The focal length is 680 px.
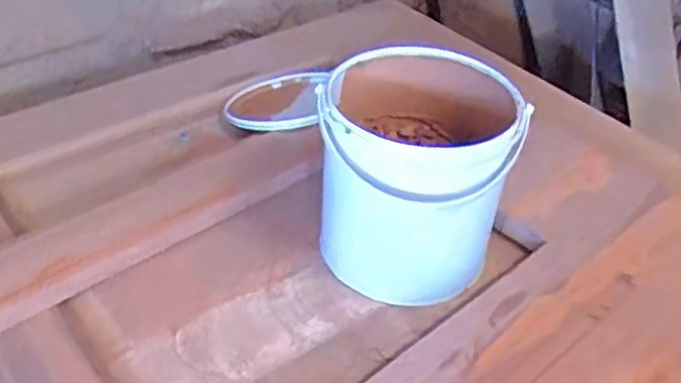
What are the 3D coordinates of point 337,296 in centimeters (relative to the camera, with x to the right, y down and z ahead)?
(-0.3, 10.5, 67.6)

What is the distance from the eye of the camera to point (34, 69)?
1.063 meters

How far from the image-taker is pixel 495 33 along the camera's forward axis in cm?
151.3

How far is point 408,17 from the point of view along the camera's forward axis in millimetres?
1199

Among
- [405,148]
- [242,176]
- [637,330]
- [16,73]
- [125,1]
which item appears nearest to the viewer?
[405,148]

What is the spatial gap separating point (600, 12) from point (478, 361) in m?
0.833

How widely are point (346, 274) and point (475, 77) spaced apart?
0.802ft

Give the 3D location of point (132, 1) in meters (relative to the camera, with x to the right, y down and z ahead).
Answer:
(-0.351, -0.321, 1.148)

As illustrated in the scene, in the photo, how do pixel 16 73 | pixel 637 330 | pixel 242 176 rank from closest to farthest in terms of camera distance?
pixel 637 330, pixel 242 176, pixel 16 73

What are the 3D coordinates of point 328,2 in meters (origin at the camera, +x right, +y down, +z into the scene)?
(-0.025, -0.415, 1.493)

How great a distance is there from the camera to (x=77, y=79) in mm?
1127

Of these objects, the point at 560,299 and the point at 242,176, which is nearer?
the point at 560,299

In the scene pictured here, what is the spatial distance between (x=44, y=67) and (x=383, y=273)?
27.16 inches

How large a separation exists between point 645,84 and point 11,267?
3.769 feet

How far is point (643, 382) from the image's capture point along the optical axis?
0.569 meters

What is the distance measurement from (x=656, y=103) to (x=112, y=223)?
108.4 cm

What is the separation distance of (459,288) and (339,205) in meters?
0.152

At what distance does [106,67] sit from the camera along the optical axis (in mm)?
1185

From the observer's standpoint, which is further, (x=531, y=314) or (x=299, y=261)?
(x=299, y=261)

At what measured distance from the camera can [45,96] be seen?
1.073m

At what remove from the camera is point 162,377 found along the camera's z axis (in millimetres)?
594

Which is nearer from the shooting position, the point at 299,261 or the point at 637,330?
the point at 637,330

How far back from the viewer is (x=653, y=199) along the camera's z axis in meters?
0.804
